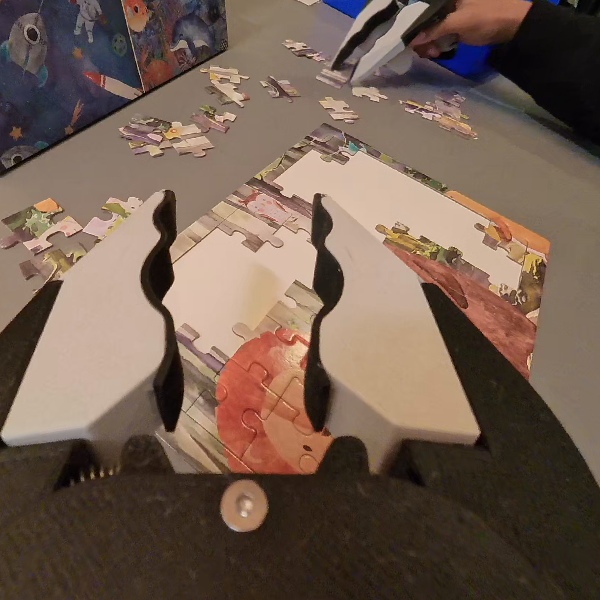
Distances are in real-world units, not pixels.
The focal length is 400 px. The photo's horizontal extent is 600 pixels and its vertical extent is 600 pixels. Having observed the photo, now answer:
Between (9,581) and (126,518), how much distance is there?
1.3cm

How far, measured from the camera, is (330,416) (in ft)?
0.261

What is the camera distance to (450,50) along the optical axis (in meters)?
0.468

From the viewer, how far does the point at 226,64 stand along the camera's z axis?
38.2cm

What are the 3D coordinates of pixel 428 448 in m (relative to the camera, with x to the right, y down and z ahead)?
(0.019, 0.021, 0.069)

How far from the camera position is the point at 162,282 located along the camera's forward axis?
0.102m

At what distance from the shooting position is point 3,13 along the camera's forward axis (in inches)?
7.30

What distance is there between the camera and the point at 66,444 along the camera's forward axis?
6.1cm

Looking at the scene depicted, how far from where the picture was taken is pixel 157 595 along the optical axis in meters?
0.047

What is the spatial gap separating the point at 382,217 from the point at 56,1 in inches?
10.69

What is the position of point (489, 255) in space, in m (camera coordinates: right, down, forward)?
(0.139, -0.039, 0.316)

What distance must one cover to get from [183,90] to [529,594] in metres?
0.386

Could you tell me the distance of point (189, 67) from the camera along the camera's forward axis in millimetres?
352

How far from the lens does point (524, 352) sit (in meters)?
0.271

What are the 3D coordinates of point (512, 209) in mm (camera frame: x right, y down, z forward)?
(182, -85, 362)
